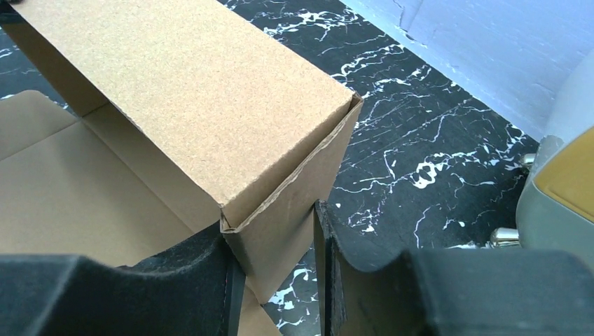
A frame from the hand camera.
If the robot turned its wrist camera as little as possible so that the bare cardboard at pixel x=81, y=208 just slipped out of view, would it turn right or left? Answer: Right.
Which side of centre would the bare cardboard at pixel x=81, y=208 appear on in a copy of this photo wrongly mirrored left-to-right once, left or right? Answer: Right.
